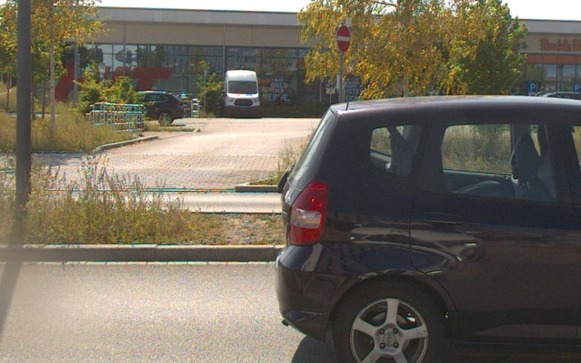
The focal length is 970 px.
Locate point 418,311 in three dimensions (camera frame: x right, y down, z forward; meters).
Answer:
(0.67, 0.65, 5.08)

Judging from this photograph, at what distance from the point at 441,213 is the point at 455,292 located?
405mm

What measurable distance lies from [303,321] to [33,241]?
4.50m

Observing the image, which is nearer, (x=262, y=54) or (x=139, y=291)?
(x=139, y=291)

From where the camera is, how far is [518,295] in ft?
16.5

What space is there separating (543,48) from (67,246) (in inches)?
2543

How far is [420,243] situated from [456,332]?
48 cm

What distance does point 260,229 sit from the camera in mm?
5095

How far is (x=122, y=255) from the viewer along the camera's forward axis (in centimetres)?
872

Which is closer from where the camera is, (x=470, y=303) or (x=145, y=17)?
(x=470, y=303)

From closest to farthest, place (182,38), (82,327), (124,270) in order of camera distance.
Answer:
(82,327) → (124,270) → (182,38)

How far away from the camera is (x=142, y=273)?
27.0 ft

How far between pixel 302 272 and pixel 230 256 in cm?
41

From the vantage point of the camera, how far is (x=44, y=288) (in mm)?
7597

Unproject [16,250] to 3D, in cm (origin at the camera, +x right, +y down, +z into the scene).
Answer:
(-237, 57, 868)

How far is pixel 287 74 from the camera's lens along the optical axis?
2700 inches

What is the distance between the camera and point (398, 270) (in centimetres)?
505

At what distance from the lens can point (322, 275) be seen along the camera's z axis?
5.12 m

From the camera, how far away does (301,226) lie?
5093 mm

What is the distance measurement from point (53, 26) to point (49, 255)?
16.5 m

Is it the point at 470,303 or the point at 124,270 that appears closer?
the point at 470,303

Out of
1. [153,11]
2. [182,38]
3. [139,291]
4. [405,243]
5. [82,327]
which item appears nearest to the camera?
[405,243]

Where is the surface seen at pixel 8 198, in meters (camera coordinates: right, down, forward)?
(-2.79, 0.15, 9.90)
